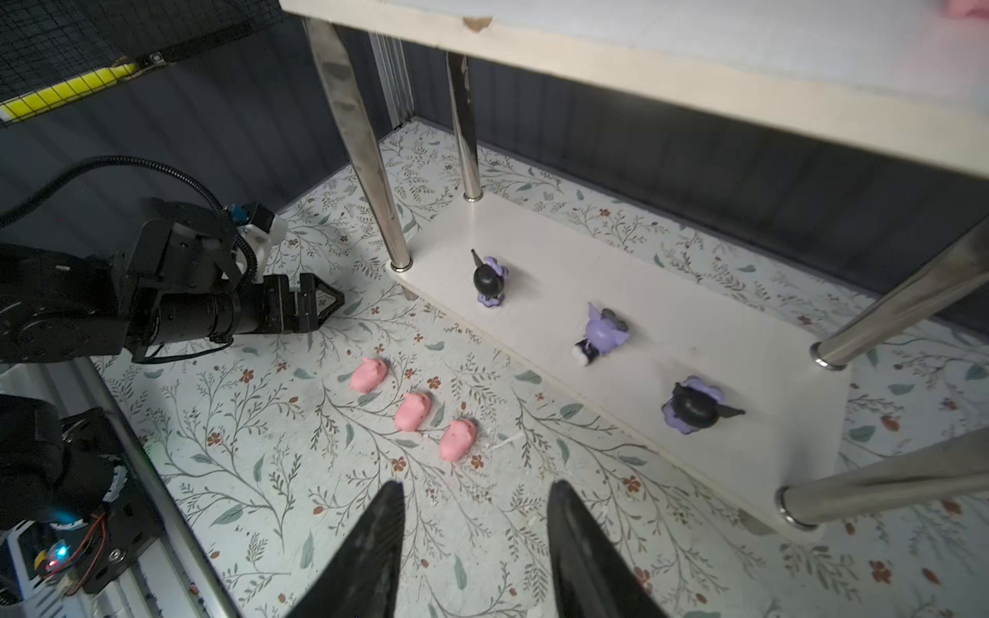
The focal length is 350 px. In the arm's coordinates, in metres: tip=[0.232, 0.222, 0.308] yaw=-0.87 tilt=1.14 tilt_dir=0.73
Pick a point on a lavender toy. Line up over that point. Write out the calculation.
Lavender toy: at (606, 331)
Going straight down, the gripper lands at: (497, 567)
Offset right in the picture: about 0.119 m
Offset up in the picture: about 0.174 m
Picture right, in the arm's axes = (cos(yaw), sin(yaw)) = (cos(-0.87), sin(-0.87)) = (0.645, -0.764)
Picture up, in the arm's axes = (-sin(yaw), cos(yaw)) = (0.764, 0.645)
Move = offset right * picture right + offset up * picture up = 0.119 * (0.645, -0.764) + 0.174 * (0.764, 0.645) = (0.210, 0.021) m
New position = tip + move = (0.232, 0.222) + (0.210, 0.021) = (0.442, 0.243) m
Distance to move = sqrt(0.210^2 + 0.021^2) = 0.211 m
Lined up before the move (within 0.02 m)? 0.211 >= 0.02, so no
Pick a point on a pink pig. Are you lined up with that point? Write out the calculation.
Pink pig: at (369, 374)
Going straight down, the gripper lands at: (497, 567)
Offset right in the picture: about -0.148 m
Offset up in the picture: about 0.181 m
Picture right, in the arm's axes = (cos(yaw), sin(yaw)) = (cos(-0.87), sin(-0.87)) = (0.645, -0.764)
Picture up, in the arm's axes = (-sin(yaw), cos(yaw)) = (0.764, 0.645)
Move = offset right * picture right + offset up * picture up = -0.148 * (0.645, -0.764) + 0.181 * (0.764, 0.645) = (0.043, 0.230) m
New position = tip + move = (0.232, 0.222) + (0.043, 0.230) = (0.275, 0.452) m
Distance to move = sqrt(0.043^2 + 0.230^2) = 0.234 m
Lined up (within 0.02 m)? 0.234 >= 0.02, so no
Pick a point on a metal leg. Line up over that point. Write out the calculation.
Metal leg: at (331, 56)
Going straight down, the gripper lands at: (497, 567)
Offset right in the picture: about -0.109 m
Offset up in the picture: about 0.295 m
Picture right, in the arm's axes = (cos(yaw), sin(yaw)) = (cos(-0.87), sin(-0.87)) = (0.645, -0.764)
Picture up, in the arm's axes = (-sin(yaw), cos(yaw)) = (0.764, 0.645)
Move = offset right * picture right + offset up * picture up = -0.109 * (0.645, -0.764) + 0.295 * (0.764, 0.645) = (0.155, 0.274) m
New position = tip + move = (0.232, 0.222) + (0.155, 0.274) = (0.387, 0.496) m
Distance to move = sqrt(0.155^2 + 0.274^2) = 0.315 m
Lined up before the move (within 0.02 m)? 0.315 >= 0.02, so no
